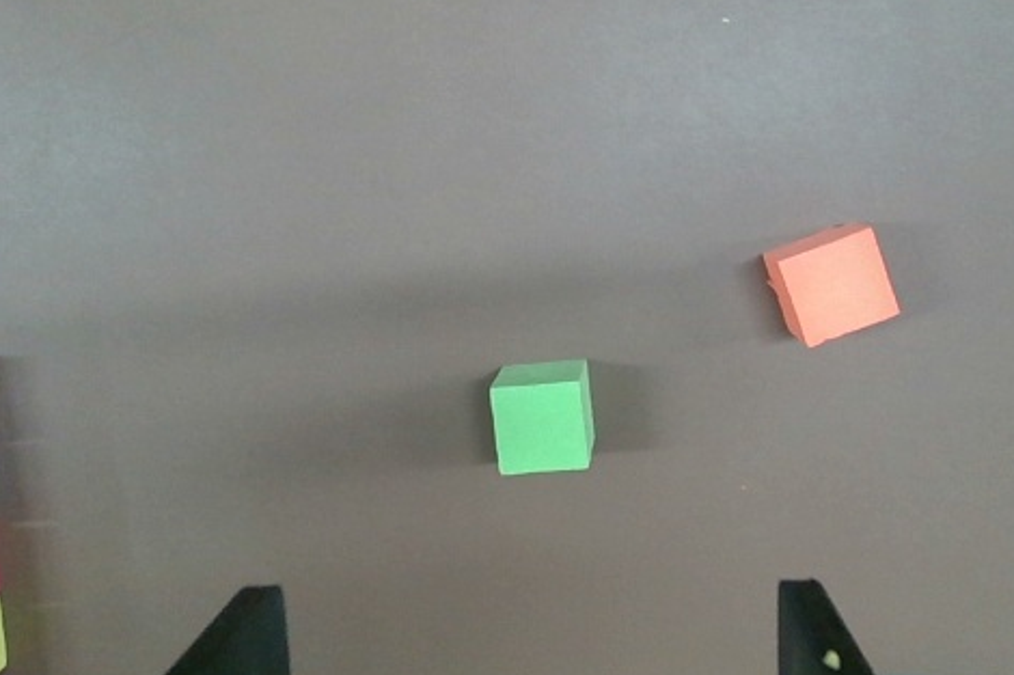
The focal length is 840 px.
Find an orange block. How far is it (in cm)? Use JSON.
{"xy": [831, 281], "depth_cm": 51.6}
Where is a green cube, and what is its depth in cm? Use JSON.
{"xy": [538, 400], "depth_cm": 54.0}
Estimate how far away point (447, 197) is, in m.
0.580
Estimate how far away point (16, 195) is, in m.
0.592
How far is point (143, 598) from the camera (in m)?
0.636
